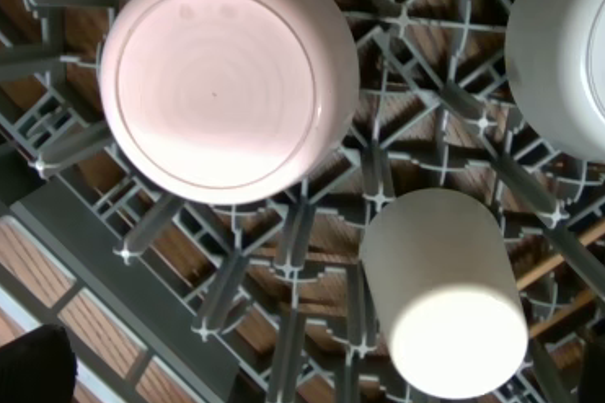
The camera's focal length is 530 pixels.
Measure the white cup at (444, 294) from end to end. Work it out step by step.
Actual size ~ 9.9 cm
Edge pixels: (415, 191), (474, 395)
Apparent size = sqrt((474 - 415)**2 + (395 - 191)**2) = 212 px
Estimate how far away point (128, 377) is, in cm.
26.5
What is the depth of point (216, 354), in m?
0.32
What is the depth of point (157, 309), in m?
0.30
